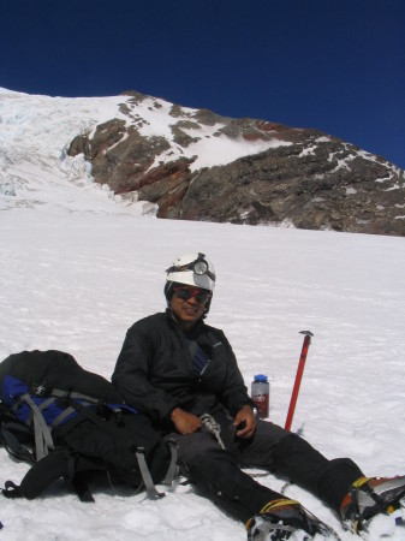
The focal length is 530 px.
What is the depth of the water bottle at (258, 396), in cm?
386.3
